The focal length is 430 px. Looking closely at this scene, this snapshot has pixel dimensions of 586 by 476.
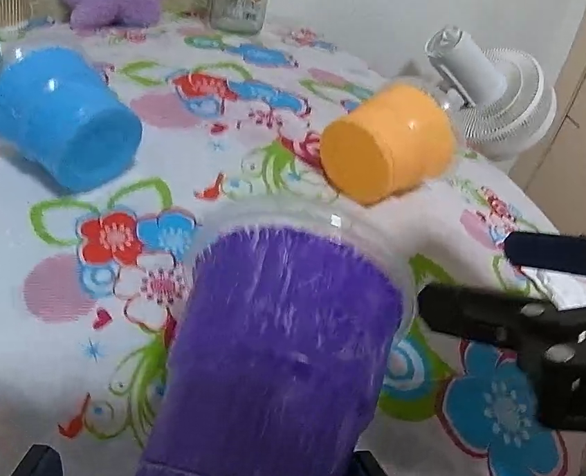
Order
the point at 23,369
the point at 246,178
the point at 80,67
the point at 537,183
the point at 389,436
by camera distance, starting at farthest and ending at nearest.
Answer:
the point at 537,183, the point at 246,178, the point at 80,67, the point at 389,436, the point at 23,369

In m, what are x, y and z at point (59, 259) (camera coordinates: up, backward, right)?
(-0.006, -0.170, -0.103)

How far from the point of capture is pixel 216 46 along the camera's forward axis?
468 millimetres

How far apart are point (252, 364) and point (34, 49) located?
0.701 feet

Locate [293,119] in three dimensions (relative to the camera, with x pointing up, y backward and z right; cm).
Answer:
(9.7, -33.9, 0.4)

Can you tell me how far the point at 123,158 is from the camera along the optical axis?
21.8cm

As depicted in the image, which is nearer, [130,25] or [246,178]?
[246,178]

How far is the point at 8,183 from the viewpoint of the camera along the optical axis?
0.20m

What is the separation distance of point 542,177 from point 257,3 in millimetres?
1077

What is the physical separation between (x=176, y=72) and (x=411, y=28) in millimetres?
669

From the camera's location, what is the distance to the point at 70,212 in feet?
0.64

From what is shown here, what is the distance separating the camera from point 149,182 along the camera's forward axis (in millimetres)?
228

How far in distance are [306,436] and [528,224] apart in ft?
1.10

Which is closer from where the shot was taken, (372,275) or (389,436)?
(372,275)

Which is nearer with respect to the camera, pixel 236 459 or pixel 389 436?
pixel 236 459

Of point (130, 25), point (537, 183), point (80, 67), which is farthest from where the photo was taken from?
point (537, 183)

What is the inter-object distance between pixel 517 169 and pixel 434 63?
0.68 metres

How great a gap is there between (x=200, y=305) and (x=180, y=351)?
13mm

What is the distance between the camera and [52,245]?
0.575 feet

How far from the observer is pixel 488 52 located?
817 millimetres

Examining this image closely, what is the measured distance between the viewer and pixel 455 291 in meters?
0.14

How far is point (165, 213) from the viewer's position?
0.21 meters

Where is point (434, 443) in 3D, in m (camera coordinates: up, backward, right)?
(-0.079, -0.154, 0.062)
